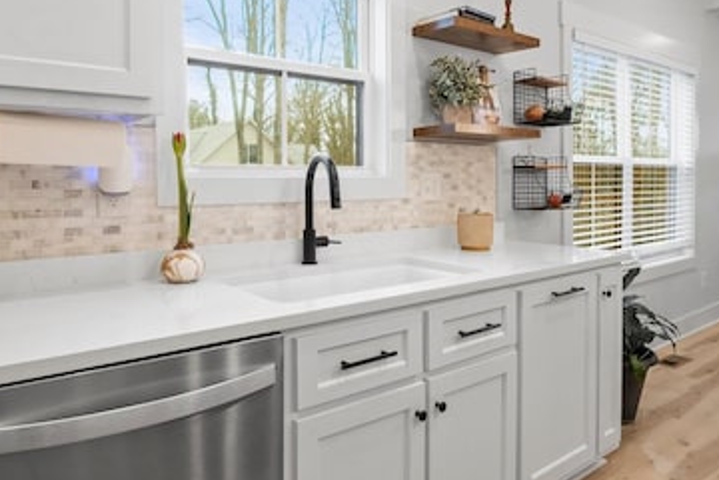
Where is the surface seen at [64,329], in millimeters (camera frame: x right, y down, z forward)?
(-606, 179, 1201)

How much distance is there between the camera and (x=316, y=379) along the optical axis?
4.75 feet

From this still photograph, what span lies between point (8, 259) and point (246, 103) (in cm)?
95

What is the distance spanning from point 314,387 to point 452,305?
521mm

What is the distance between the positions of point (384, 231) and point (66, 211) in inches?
48.0

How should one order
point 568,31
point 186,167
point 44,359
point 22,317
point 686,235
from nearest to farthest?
point 44,359 < point 22,317 < point 186,167 < point 568,31 < point 686,235

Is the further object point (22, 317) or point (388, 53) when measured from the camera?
point (388, 53)

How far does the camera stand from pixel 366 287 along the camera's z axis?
82.2 inches

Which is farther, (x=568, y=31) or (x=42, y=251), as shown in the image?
(x=568, y=31)

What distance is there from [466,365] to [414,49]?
4.43 feet

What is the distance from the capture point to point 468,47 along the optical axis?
8.78ft

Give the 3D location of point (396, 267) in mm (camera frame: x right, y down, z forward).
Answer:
(134, 95, 2232)

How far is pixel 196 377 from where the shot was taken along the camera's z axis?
3.95ft

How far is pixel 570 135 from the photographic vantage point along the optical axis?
330 cm

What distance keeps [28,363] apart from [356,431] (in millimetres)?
827

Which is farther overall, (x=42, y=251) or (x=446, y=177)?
(x=446, y=177)

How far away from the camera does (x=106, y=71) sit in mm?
1332

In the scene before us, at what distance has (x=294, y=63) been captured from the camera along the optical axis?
219 centimetres

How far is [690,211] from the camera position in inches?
177

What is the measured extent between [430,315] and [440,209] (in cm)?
102

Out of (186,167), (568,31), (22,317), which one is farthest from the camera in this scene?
(568,31)

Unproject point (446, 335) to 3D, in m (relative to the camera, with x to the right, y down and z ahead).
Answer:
(0.25, 0.27, 1.76)

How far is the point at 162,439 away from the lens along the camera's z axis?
1169mm
